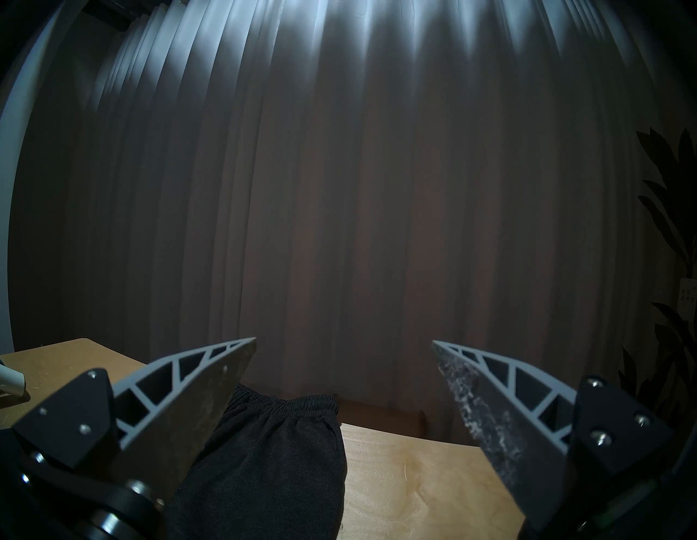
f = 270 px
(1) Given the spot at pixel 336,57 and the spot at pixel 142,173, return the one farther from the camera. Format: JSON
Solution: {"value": "spot at pixel 142,173"}
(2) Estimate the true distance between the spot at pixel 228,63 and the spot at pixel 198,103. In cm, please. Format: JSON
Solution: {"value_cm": 25.5}
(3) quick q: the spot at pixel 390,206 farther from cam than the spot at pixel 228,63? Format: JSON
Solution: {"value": false}
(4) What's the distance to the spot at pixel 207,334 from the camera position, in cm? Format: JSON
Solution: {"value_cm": 122.6}
